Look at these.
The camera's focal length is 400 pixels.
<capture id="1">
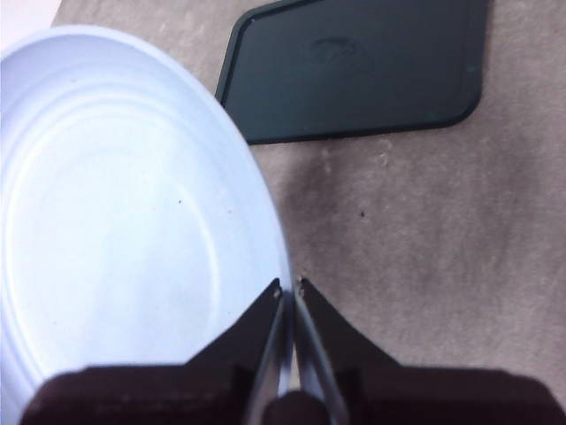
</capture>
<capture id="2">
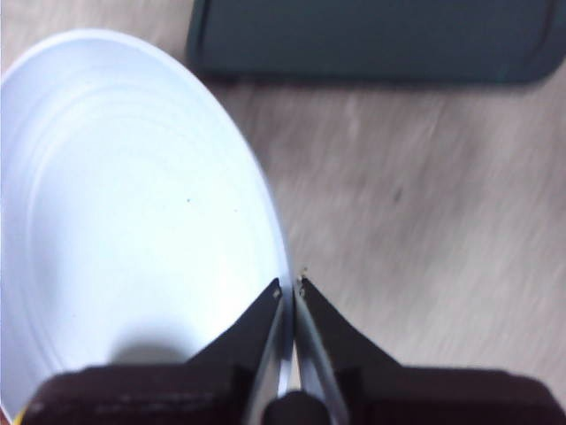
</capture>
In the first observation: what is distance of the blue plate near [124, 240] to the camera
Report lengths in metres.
Looks like 0.181 m.

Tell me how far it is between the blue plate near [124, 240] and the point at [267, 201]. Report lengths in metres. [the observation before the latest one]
The distance is about 0.085 m.

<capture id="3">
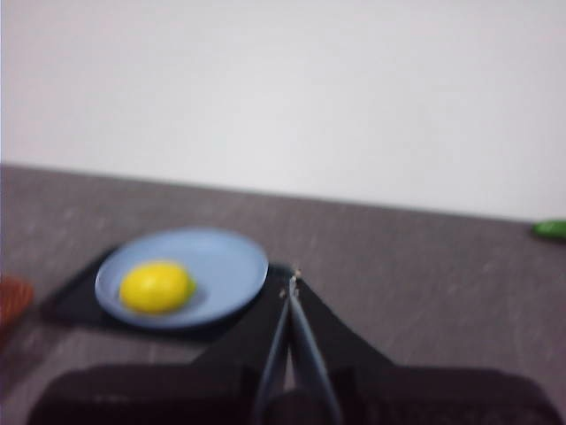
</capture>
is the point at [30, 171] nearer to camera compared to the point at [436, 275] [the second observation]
yep

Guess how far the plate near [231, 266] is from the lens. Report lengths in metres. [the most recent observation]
Roughly 0.528 m.

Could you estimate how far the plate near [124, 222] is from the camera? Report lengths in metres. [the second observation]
0.181 m or so.

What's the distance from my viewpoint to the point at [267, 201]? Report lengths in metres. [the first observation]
0.131 m.

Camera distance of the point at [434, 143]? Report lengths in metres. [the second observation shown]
About 0.251 m from the camera.

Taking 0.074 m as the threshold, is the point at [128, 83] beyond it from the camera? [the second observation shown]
yep

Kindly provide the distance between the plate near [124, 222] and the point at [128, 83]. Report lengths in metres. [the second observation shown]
roughly 0.061 m

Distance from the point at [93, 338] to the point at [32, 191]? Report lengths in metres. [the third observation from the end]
roughly 0.076 m

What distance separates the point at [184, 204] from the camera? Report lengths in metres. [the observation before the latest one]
About 0.168 m from the camera.

